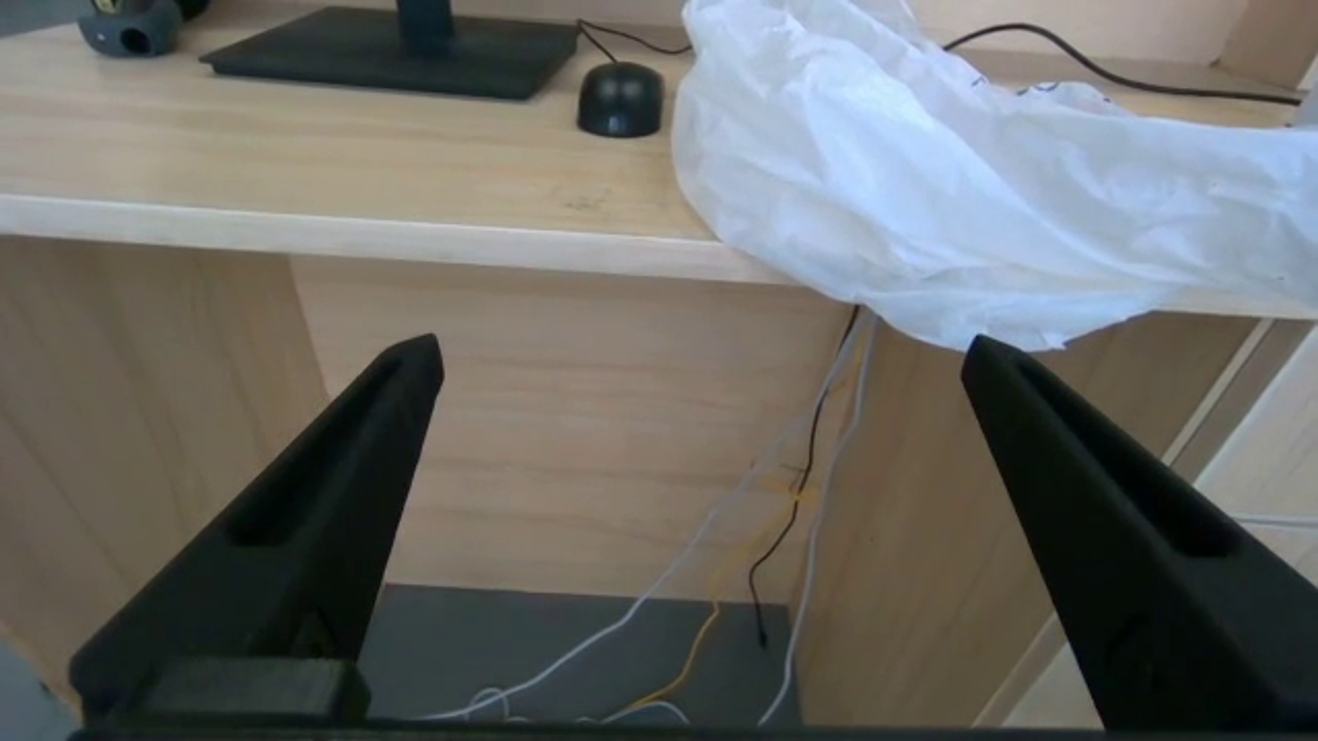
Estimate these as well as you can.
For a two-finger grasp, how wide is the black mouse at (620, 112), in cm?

5.0 cm

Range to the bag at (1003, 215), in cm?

22.2 cm

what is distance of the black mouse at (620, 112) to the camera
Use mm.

393 mm

